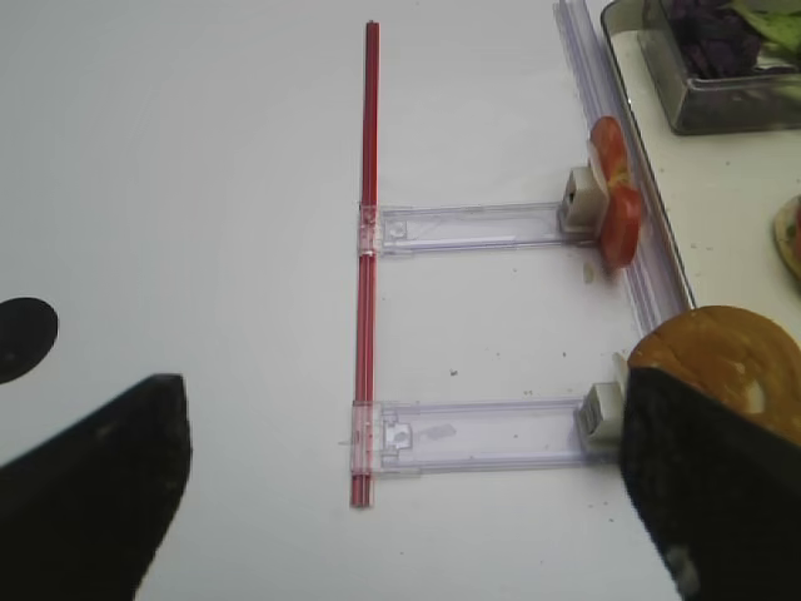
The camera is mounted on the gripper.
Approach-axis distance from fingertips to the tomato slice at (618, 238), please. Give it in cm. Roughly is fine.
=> 22 centimeters.
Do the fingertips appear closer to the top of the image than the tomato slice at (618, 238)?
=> No.
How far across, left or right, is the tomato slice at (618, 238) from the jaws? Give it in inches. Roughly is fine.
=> Right by 5 inches.
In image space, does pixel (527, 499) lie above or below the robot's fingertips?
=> Below.
